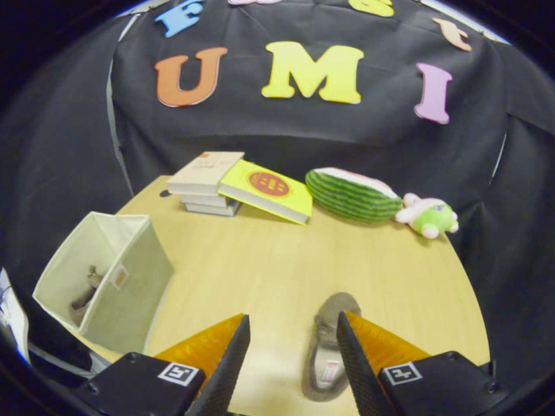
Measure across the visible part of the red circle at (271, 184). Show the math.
Real size ≈ 12.7 cm
Edges: (249, 177), (289, 190)
Size in the image = √((289 - 249)² + (190 - 177)²) = 42 px
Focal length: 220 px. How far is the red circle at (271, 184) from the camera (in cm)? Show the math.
Depth = focal length × real size / size in the image = 220 × 12.7 / 42 = 66.5 cm
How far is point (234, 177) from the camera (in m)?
0.579
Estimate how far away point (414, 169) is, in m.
0.747
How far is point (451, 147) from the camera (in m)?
0.643
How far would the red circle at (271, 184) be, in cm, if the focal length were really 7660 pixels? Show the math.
Depth = focal length × real size / size in the image = 7660 × 12.7 / 42 = 2316.2 cm
